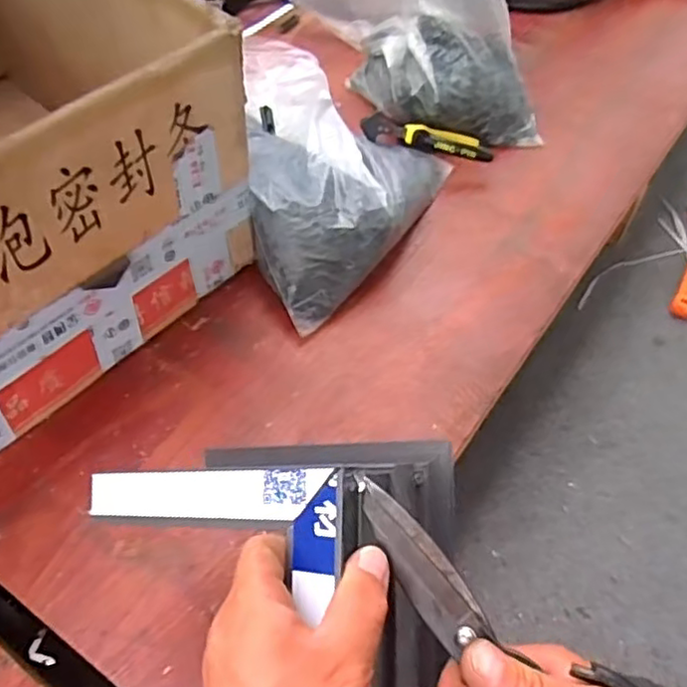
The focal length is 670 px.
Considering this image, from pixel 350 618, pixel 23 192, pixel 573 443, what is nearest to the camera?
pixel 350 618

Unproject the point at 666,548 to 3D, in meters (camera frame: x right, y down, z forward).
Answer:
(0.370, 0.236, 0.758)

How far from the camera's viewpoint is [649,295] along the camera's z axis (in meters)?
0.995

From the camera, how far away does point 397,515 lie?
1.065 ft

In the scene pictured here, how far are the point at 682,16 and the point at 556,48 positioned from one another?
0.296 metres

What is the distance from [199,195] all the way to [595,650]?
2.013ft

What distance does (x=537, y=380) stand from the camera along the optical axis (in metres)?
0.884

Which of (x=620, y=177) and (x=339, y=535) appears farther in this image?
(x=620, y=177)

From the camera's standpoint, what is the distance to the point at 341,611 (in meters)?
0.292

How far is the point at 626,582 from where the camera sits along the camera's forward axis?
735 millimetres

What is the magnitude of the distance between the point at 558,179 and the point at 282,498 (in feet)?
2.331

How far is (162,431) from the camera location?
63.8cm

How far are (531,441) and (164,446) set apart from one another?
0.455m

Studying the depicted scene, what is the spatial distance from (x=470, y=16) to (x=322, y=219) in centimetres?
40.3

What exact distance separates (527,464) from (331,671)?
588mm

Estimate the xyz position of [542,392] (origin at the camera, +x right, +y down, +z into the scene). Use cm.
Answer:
(26.0, 6.6, 87.7)

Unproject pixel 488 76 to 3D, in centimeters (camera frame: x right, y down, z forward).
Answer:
(18.8, -34.3, 89.0)

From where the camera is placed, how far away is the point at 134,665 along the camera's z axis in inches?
19.77

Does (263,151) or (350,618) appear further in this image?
(263,151)

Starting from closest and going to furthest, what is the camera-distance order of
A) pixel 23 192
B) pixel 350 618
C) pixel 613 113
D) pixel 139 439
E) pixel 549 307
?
pixel 350 618 < pixel 23 192 < pixel 139 439 < pixel 549 307 < pixel 613 113

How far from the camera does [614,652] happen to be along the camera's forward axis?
2.262 ft

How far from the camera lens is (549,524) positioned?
0.773 meters

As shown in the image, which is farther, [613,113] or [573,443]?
[613,113]
